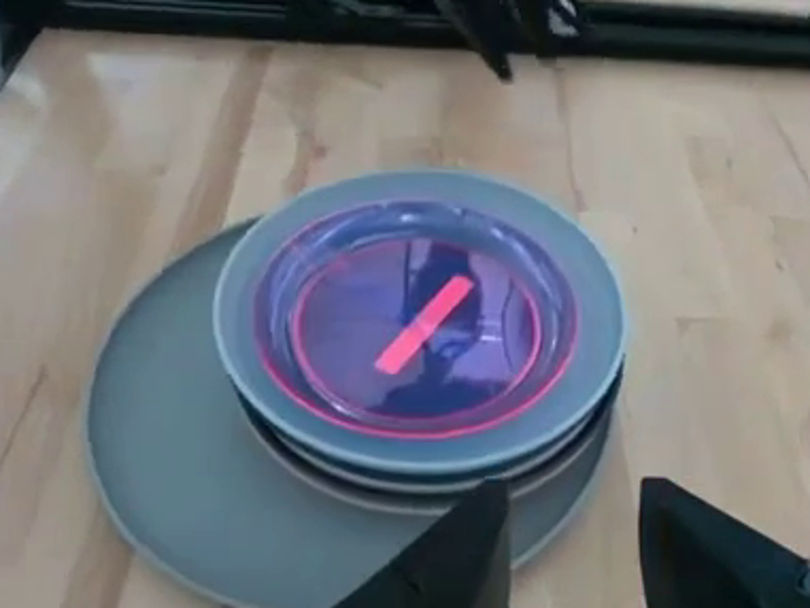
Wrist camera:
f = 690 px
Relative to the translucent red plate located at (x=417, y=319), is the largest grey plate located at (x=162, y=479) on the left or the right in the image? left
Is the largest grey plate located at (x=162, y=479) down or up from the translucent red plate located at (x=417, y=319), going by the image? down
